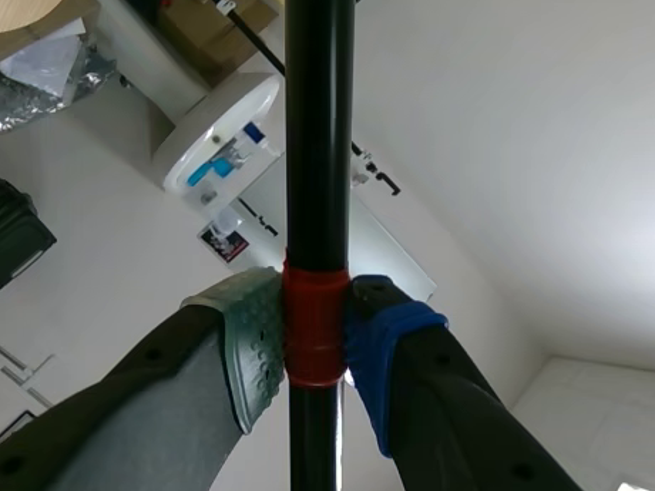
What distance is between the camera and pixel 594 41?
1.360 m

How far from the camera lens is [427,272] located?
8.521 feet

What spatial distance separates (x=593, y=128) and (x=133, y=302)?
175.4 centimetres

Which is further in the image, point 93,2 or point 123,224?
point 123,224

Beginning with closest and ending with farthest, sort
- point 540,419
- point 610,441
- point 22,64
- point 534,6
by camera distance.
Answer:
point 534,6 < point 22,64 < point 610,441 < point 540,419

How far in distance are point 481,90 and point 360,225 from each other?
92.9cm

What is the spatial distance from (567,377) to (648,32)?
175.7 cm

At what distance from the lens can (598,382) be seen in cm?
234.9

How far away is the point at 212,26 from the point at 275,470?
1.843 m

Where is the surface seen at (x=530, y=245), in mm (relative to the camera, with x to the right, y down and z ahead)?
(817, 0, 2194)

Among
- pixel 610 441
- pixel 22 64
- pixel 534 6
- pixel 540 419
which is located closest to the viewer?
pixel 534 6

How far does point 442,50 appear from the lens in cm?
178.7

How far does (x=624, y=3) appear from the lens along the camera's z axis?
4.068 ft

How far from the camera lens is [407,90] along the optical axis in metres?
2.063

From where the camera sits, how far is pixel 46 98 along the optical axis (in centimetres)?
184.0

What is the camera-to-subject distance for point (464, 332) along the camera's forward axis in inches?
103.63

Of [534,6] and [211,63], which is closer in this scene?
[534,6]

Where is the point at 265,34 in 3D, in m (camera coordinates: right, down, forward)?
(-0.250, -0.862, 2.345)

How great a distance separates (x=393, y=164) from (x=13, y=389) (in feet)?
5.737

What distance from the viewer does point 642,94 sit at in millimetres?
1360

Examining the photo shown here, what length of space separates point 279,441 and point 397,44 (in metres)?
1.684

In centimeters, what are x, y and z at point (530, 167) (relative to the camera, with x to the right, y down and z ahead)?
(69.3, -26.7, 187.0)

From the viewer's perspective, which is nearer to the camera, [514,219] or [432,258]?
[514,219]
